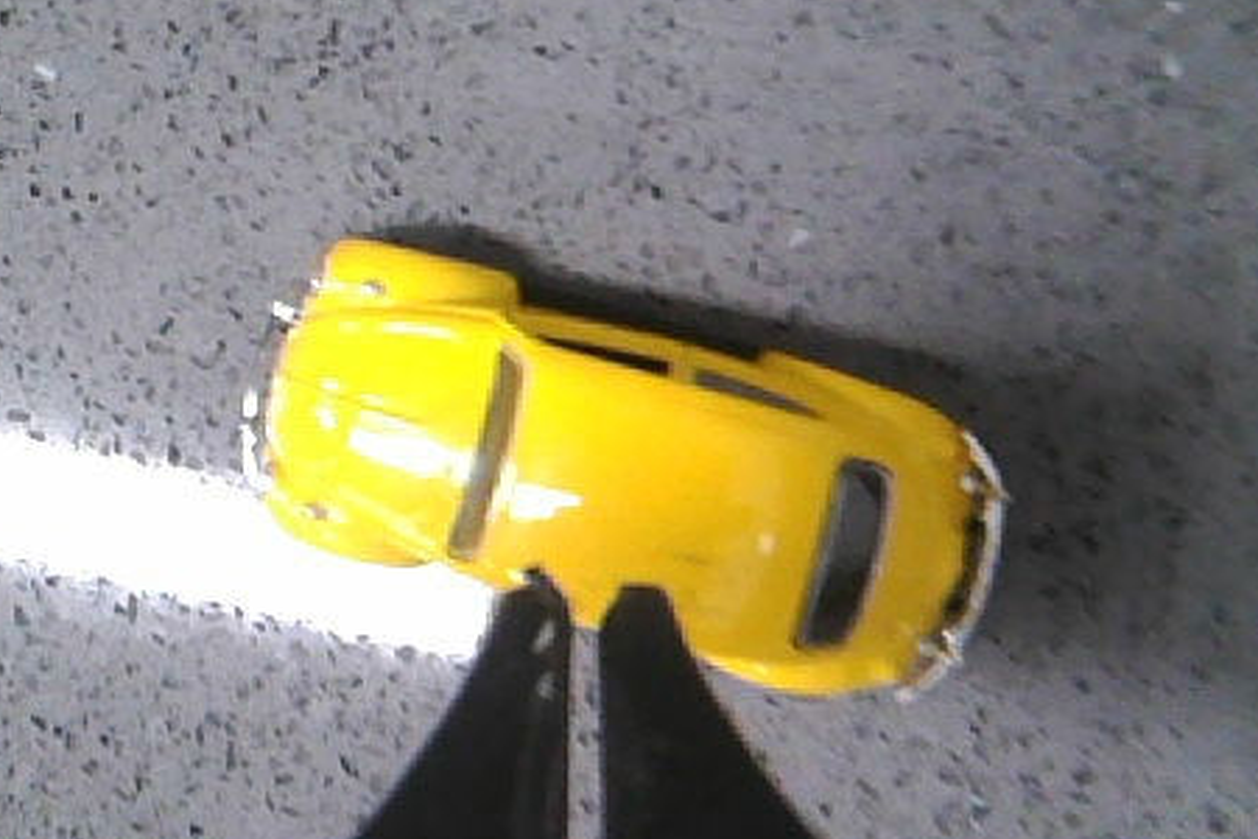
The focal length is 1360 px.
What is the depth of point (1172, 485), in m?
0.211
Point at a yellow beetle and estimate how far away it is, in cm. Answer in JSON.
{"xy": [814, 513], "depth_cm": 18.0}
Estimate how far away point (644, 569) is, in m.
0.179
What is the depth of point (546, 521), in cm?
18.2
